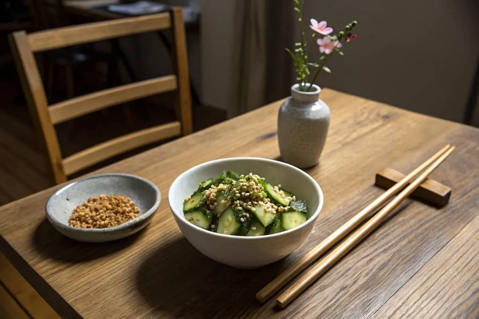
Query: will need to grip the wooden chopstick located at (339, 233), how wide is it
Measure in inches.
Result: Around 0.3 inches across.
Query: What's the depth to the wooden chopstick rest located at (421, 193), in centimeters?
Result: I'd estimate 64.6 centimeters.
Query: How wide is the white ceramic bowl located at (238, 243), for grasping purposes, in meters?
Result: Best guess: 0.117 meters.
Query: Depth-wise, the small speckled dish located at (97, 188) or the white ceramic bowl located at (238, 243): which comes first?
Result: the white ceramic bowl
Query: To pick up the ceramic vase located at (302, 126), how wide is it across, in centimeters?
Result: Looks like 5.0 centimeters.
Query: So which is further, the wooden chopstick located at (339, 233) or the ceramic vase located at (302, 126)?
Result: The ceramic vase lies farther out.
